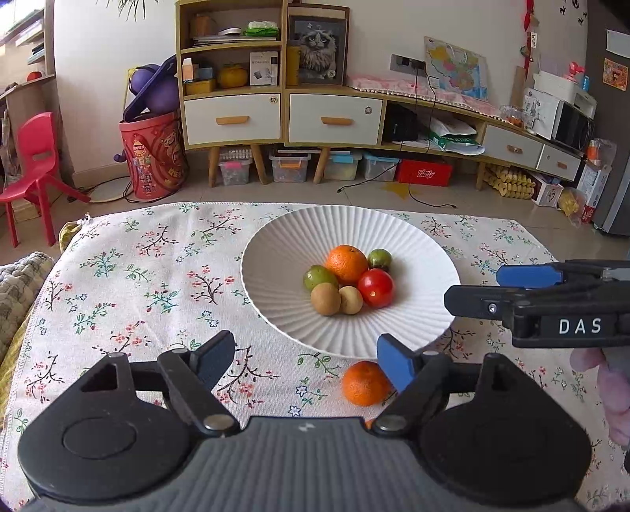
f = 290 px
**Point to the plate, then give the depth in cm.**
(276,252), 30 cm

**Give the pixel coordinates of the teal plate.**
not in the image

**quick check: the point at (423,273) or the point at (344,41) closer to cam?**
the point at (423,273)

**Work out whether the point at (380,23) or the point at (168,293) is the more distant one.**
the point at (380,23)

